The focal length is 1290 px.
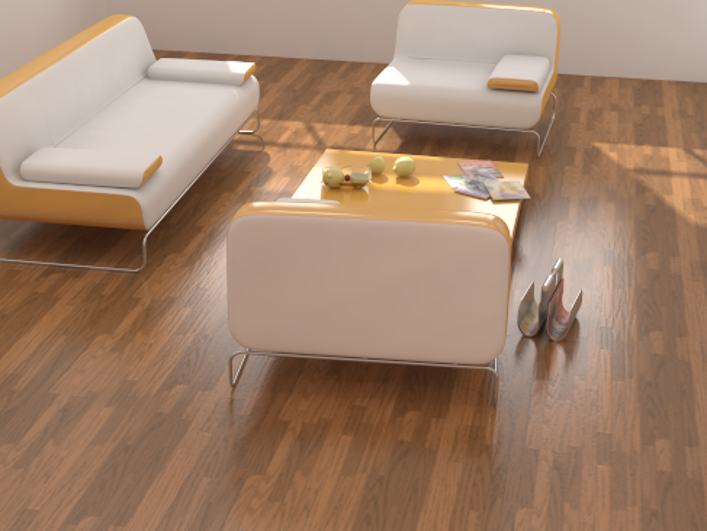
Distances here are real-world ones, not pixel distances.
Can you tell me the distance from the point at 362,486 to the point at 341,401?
1.70 ft

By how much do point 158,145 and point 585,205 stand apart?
203cm

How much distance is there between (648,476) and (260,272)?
1.36 m

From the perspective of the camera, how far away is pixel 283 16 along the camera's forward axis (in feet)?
28.4

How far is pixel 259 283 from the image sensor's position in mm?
4199

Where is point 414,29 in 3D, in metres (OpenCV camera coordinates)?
(0.35, -1.34, 7.27)

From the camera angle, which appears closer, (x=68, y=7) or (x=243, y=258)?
(x=243, y=258)

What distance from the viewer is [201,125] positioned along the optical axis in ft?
19.9

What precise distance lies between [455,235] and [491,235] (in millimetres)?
113

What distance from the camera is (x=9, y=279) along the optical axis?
5234 millimetres

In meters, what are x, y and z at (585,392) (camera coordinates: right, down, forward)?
(0.79, 0.43, 4.43)

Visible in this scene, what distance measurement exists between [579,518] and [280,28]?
220 inches

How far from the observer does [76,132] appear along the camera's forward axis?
19.2ft

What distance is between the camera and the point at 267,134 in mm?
7119

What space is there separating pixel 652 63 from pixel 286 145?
2.76 meters

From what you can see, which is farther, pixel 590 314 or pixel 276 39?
pixel 276 39

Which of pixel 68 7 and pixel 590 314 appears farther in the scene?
pixel 68 7

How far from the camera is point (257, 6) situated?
28.5ft

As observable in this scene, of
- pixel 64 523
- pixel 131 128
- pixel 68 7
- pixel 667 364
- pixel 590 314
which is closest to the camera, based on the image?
pixel 64 523

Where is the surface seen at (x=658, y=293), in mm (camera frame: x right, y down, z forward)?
(1221, 111, 5193)

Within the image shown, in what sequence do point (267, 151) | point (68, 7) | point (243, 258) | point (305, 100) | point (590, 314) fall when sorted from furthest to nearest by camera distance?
point (68, 7)
point (305, 100)
point (267, 151)
point (590, 314)
point (243, 258)

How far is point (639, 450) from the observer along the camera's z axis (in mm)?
4087

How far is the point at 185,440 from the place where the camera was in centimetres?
410
